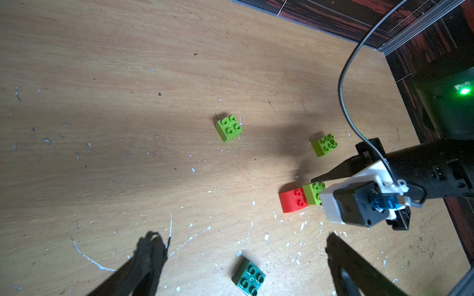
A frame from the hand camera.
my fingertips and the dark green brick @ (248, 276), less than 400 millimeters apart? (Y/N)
Y
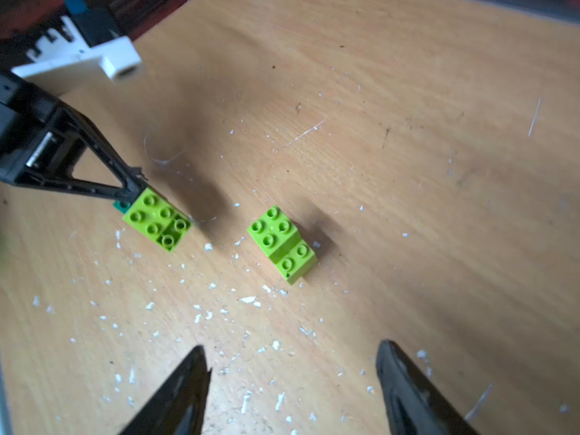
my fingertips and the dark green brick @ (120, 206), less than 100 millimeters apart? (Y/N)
N
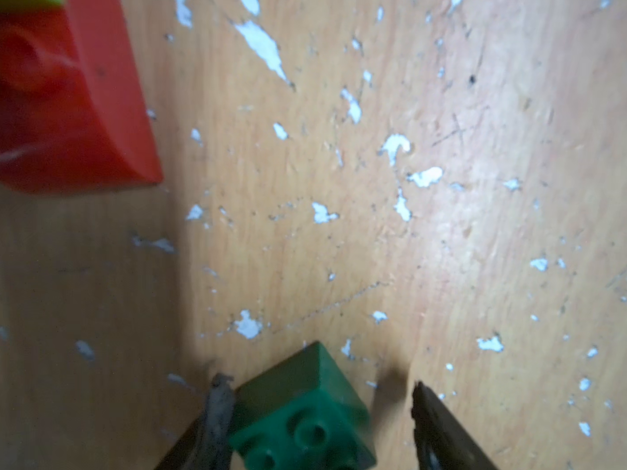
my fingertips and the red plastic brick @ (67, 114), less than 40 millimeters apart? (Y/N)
N
